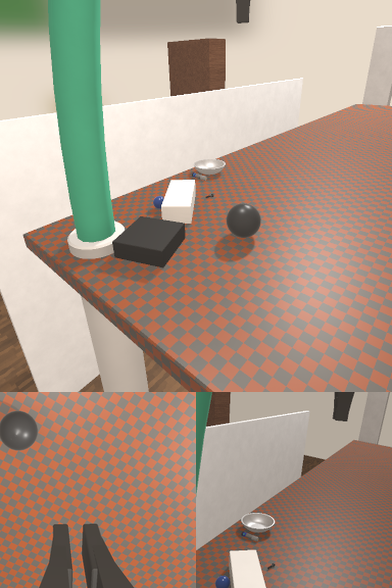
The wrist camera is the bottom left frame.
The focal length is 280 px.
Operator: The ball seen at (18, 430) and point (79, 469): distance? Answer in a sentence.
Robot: I get 131 millimeters.
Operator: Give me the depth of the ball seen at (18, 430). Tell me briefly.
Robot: Around 357 millimeters.
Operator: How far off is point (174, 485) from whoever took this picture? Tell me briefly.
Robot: About 489 millimeters from the camera.
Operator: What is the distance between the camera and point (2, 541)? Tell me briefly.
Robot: 490 millimeters from the camera.
